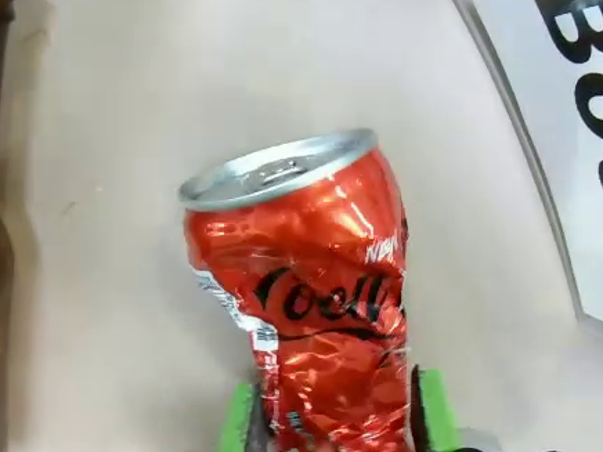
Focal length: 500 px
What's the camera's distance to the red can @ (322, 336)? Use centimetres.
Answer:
11.3 centimetres
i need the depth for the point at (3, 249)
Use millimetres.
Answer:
137 millimetres
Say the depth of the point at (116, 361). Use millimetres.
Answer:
167 millimetres
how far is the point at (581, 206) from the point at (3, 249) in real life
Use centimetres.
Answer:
17.5 centimetres
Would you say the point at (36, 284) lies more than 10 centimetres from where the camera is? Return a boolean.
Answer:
true
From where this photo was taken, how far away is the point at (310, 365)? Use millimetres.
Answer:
115 millimetres
